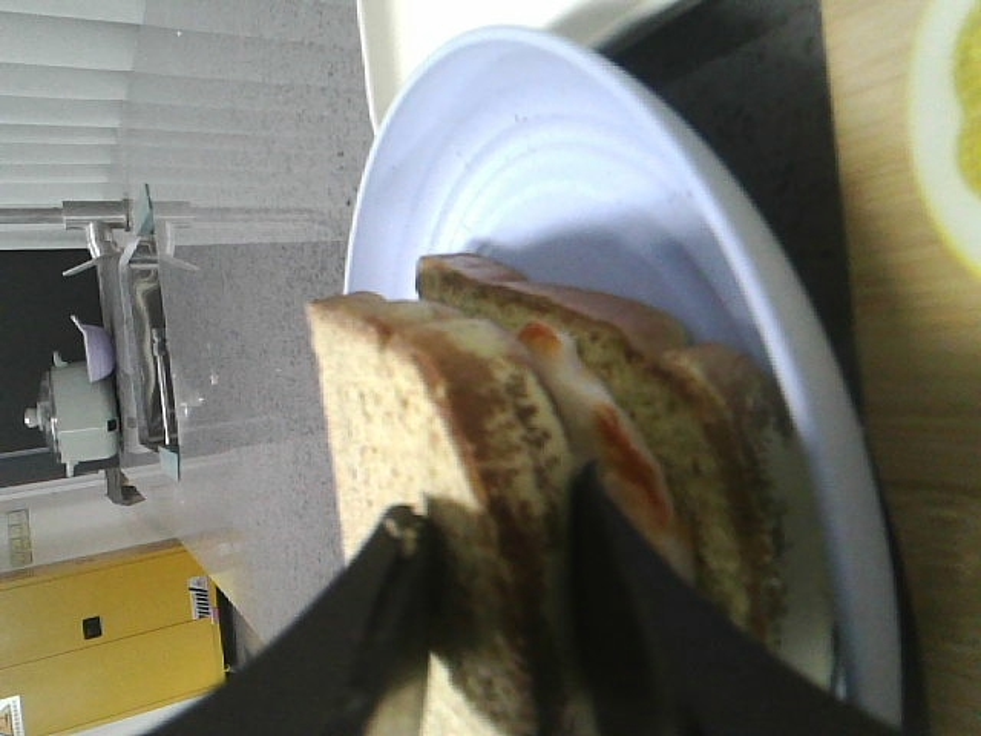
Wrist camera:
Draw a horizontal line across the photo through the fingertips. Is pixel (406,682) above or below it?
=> Below.
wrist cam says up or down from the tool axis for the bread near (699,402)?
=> Up.
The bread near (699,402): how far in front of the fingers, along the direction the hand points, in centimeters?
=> 1.4cm.
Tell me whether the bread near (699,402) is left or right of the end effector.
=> Right.
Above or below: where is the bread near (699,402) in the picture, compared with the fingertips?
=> Above.
